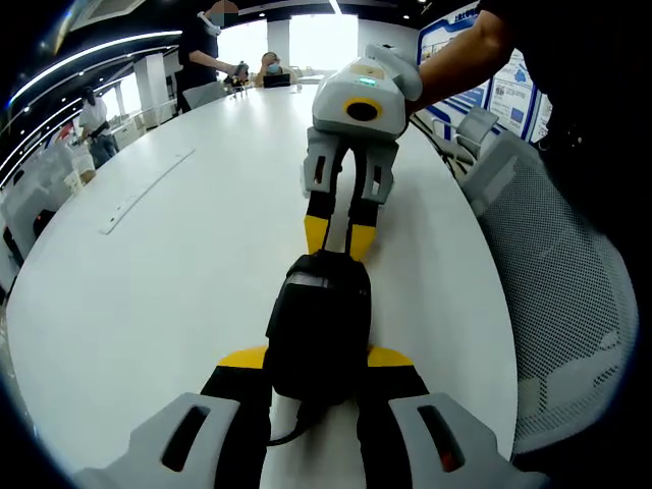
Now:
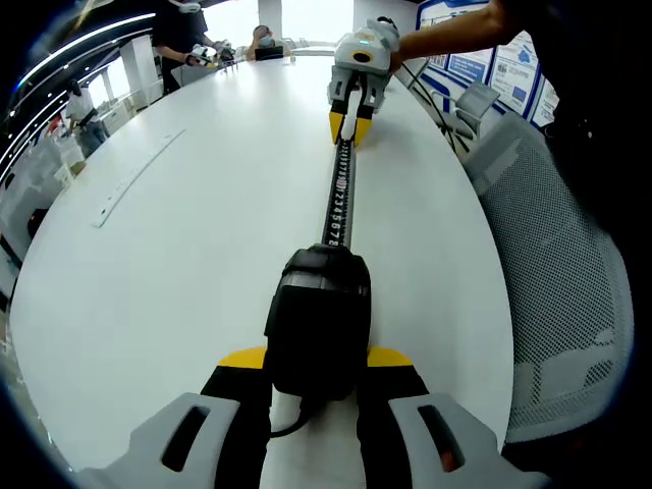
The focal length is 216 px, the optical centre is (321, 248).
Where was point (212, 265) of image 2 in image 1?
[218, 274]
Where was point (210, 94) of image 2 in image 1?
[219, 117]
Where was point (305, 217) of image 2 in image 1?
hidden
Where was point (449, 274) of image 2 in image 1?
[448, 287]
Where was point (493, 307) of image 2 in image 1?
[493, 317]
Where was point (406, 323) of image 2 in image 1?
[407, 333]
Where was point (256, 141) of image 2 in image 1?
[263, 163]
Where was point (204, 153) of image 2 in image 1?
[213, 172]
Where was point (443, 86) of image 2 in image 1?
[444, 113]
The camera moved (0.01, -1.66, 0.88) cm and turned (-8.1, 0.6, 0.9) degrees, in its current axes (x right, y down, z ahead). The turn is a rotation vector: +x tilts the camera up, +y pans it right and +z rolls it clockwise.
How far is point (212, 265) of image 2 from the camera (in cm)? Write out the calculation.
Match in image 1: (218, 274)
Lens distortion: too large to triangulate
Depth by eye ≈ 19.2 cm
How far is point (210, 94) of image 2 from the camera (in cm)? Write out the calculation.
Match in image 1: (219, 117)
Lens distortion: too large to triangulate
Depth by eye ≈ 57.5 cm
